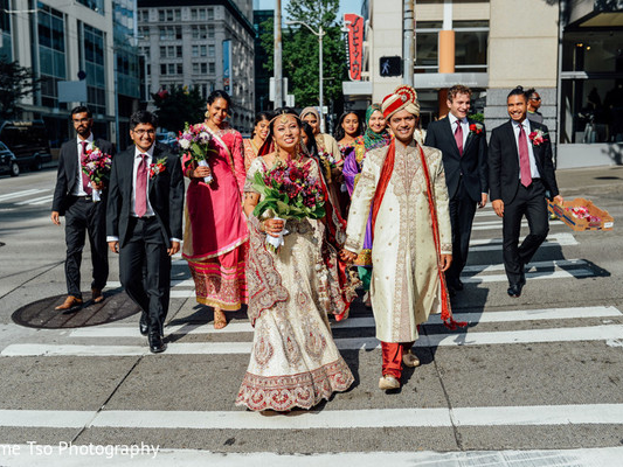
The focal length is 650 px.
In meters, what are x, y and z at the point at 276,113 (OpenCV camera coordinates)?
(-0.27, -0.93, 5.06)

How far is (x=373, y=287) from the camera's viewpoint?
4993 mm

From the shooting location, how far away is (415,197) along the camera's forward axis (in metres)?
4.90

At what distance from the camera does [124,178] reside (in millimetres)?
5882

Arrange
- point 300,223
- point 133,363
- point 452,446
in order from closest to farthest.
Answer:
point 452,446, point 300,223, point 133,363

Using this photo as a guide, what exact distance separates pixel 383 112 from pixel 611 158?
20.6m

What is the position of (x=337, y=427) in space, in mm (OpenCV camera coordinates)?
(166, 1261, 4244)

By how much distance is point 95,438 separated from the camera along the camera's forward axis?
13.7ft

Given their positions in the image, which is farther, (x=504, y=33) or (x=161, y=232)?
(x=504, y=33)

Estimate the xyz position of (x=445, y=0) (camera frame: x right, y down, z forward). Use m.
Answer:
(5.12, -8.88, 24.99)

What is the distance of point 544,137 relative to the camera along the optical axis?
713 cm

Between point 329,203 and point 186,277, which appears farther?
point 186,277

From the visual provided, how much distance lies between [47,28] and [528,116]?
5303 centimetres

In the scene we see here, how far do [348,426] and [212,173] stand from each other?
3.38 metres

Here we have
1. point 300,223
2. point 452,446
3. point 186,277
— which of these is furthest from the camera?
point 186,277

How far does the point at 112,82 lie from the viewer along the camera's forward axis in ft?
221

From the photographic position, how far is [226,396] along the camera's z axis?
4830mm

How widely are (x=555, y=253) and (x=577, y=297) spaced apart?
98.2 inches

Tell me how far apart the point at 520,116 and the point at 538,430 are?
3975 millimetres

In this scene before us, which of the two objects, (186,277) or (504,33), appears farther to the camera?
(504,33)

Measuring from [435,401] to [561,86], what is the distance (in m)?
20.9

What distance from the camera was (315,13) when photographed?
6129 cm

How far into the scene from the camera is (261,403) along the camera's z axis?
4.39m
